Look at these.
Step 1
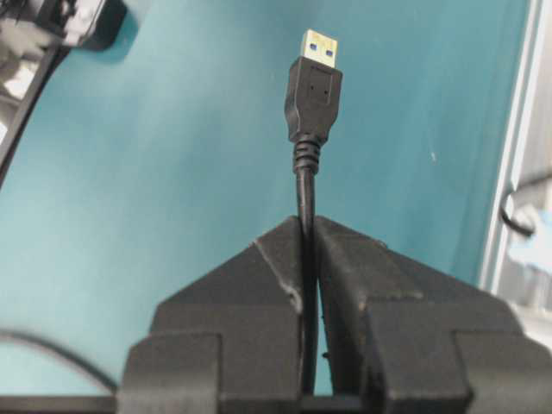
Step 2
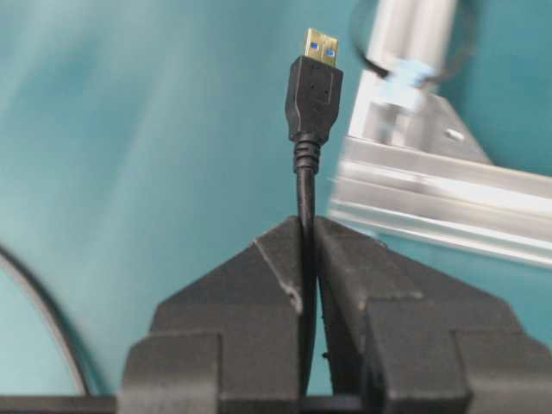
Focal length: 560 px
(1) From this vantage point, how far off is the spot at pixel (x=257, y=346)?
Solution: It's 0.071 m away.
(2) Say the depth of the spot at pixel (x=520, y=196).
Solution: About 0.219 m.
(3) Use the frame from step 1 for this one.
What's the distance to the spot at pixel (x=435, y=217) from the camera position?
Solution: Somewhere near 0.246 m.
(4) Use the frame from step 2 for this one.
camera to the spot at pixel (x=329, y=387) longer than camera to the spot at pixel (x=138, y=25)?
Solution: No
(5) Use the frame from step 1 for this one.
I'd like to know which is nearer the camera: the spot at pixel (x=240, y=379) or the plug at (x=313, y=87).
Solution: It looks like the spot at pixel (x=240, y=379) is nearer.
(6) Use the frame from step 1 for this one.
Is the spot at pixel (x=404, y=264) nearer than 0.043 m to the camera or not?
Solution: No
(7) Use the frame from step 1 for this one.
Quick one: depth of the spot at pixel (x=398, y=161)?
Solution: Around 0.255 m.
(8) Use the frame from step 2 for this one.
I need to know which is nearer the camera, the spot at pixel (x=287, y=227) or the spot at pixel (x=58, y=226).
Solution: The spot at pixel (x=287, y=227) is nearer the lens.
